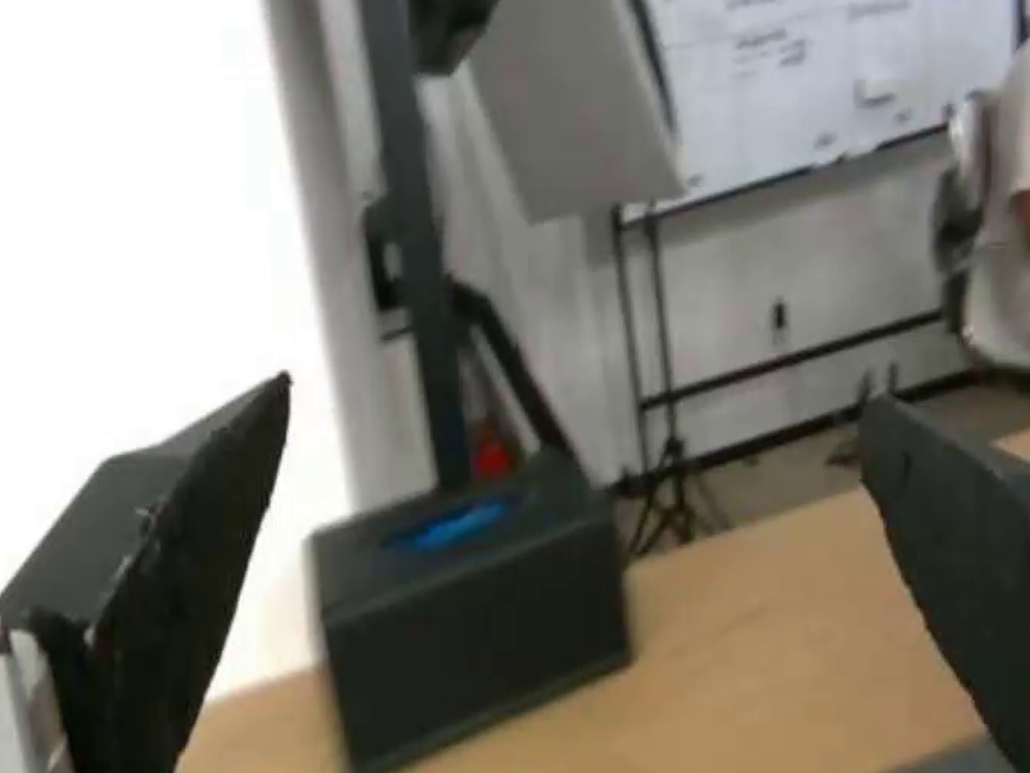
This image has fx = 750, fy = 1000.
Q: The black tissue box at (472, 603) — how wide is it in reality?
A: 0.190m
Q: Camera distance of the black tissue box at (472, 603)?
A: 0.459m
